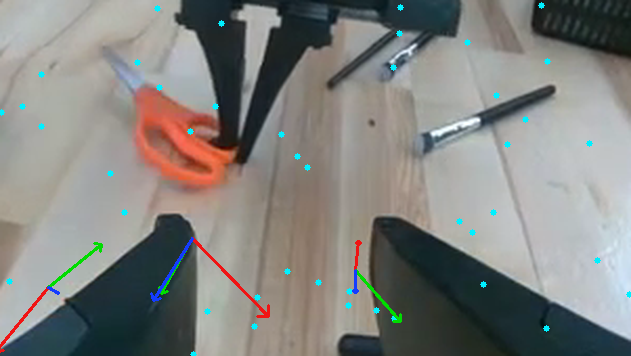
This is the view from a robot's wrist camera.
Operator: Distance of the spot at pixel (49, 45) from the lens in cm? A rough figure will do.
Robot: It's roughly 42 cm from the lens.
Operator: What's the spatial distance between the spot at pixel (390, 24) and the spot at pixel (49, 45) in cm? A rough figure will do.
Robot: Close to 23 cm.
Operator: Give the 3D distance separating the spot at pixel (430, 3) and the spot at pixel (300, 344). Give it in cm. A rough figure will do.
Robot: Just about 16 cm.
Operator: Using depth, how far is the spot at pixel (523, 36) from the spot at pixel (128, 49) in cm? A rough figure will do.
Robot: About 30 cm.
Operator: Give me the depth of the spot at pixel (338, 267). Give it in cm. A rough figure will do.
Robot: It's roughly 30 cm from the lens.
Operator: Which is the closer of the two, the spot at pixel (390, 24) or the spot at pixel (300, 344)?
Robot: The closer one is the spot at pixel (300, 344).
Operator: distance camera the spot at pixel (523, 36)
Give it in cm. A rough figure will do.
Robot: The depth is 53 cm.
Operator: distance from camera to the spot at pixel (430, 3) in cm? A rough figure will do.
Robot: The depth is 31 cm.
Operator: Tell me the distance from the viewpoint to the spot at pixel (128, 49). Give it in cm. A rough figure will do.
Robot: Roughly 43 cm.
